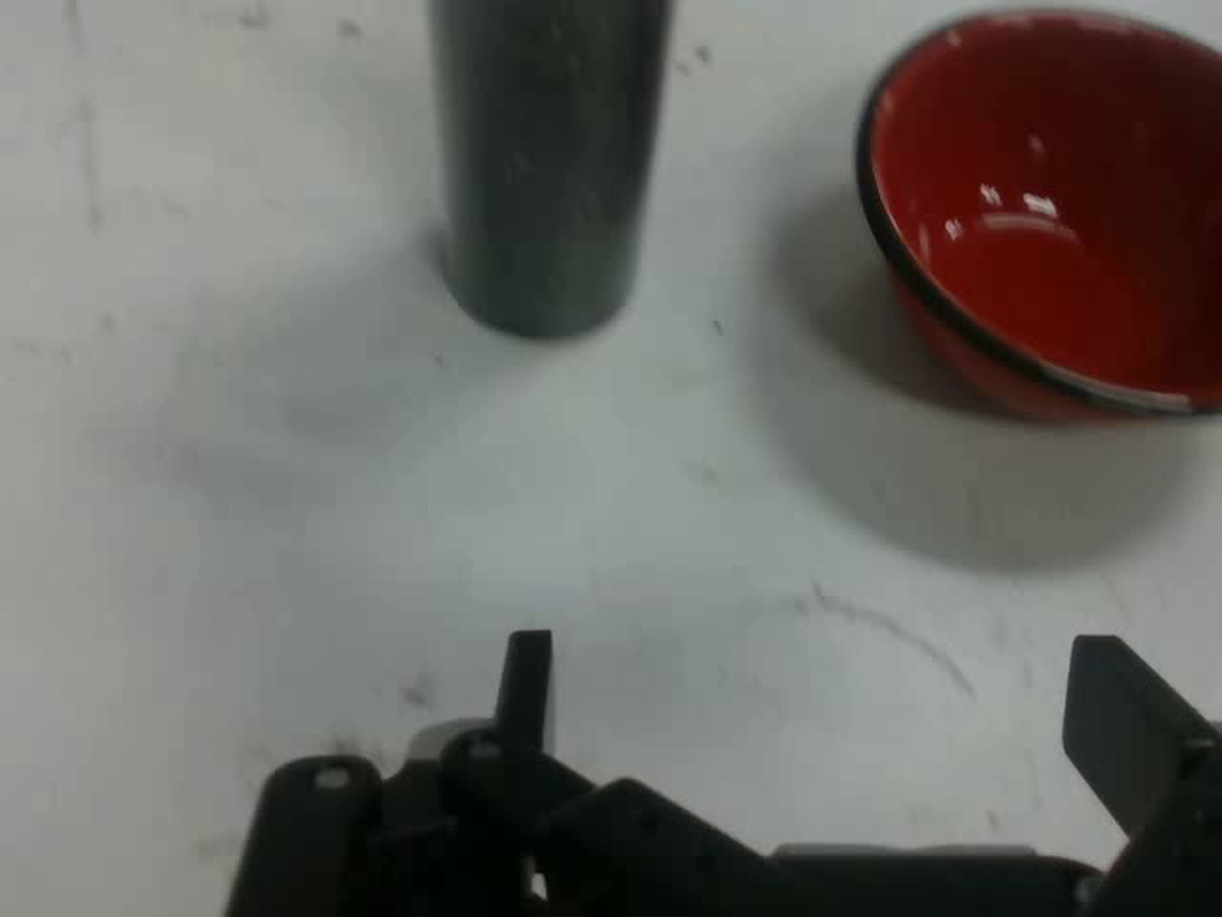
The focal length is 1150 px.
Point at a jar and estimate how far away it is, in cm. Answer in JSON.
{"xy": [550, 161], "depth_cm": 30.3}
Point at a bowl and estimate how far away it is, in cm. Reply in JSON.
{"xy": [1051, 211], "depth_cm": 40.6}
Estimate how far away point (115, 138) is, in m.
0.396
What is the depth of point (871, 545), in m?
0.346
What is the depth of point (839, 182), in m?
0.415
